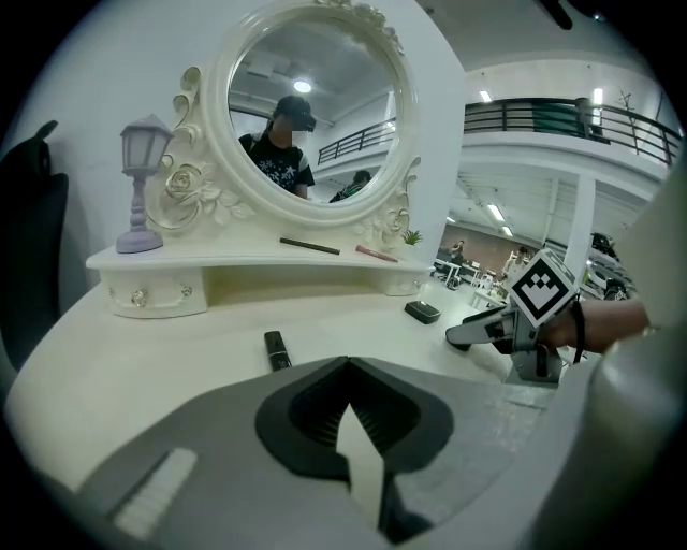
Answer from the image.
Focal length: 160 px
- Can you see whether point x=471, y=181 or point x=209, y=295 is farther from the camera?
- Point x=471, y=181, it's more distant.
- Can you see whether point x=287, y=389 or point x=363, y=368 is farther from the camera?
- Point x=363, y=368, it's more distant.
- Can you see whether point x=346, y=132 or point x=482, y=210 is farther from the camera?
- Point x=346, y=132, it's more distant.
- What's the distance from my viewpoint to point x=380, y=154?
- Around 3.51 m.
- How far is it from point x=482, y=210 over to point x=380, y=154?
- My estimate is 3.00 m.
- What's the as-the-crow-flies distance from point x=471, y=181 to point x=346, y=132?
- Looks like 3.76 m.
